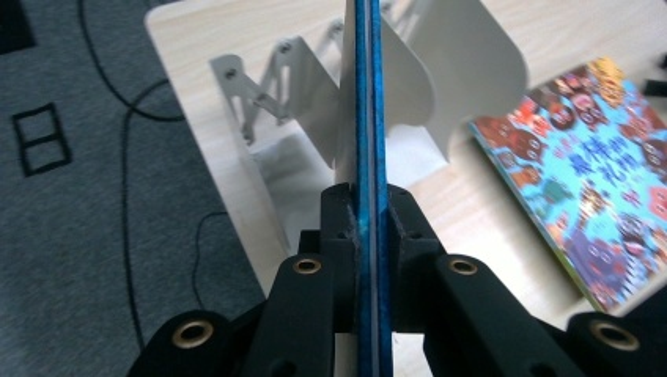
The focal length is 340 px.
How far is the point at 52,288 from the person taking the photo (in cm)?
89.8

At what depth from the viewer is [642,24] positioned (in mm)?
562

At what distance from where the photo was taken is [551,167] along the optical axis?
0.413m

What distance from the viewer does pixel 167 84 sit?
111.0 centimetres

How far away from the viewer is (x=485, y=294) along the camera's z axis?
0.063 metres

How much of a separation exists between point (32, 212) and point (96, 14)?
2.245ft

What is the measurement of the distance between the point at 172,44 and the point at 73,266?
80.9 centimetres

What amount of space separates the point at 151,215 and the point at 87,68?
1.794ft

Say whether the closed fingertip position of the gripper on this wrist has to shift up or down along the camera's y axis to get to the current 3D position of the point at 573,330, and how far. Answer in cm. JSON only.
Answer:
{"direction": "down", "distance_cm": 1.7}

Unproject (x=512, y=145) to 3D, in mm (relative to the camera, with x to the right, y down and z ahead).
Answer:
(217, -53, 413)

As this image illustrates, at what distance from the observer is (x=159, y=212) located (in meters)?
0.988

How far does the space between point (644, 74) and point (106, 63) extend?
4.492 feet

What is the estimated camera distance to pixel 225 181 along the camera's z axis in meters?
0.384

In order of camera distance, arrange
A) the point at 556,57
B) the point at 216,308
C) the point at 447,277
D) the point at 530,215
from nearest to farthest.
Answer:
the point at 447,277, the point at 530,215, the point at 556,57, the point at 216,308

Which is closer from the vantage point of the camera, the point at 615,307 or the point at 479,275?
the point at 479,275

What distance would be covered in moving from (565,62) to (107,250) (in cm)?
112.8

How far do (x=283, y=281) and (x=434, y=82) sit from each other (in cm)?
36.6

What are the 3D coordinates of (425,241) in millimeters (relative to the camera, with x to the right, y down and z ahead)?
(21, 12, 76)

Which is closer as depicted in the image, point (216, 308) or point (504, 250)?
point (504, 250)

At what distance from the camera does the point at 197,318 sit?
61 mm

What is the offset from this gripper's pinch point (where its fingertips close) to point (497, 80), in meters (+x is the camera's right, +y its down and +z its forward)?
(0.139, -0.105, 0.193)

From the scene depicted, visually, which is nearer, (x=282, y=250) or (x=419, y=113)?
(x=419, y=113)

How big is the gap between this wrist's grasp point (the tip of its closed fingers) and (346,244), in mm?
36

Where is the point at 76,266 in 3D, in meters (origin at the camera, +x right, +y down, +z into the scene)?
(-0.699, 0.211, 0.920)

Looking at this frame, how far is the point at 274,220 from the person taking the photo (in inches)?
14.89

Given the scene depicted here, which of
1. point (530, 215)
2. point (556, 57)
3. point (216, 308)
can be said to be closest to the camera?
point (530, 215)

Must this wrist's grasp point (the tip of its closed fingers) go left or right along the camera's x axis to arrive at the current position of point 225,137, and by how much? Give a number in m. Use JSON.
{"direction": "left", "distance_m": 0.135}
